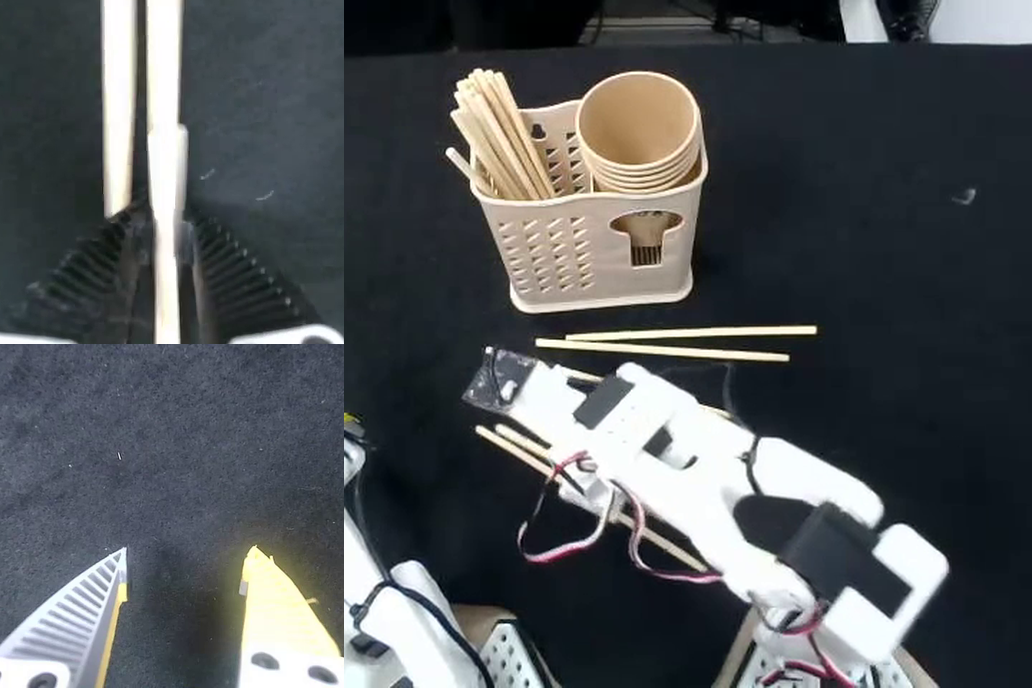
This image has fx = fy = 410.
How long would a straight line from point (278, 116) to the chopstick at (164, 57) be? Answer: Best guess: 34 mm.
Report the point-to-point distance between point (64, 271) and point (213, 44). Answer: Best guess: 67 mm.
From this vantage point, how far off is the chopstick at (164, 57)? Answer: It's roughly 107 mm from the lens.
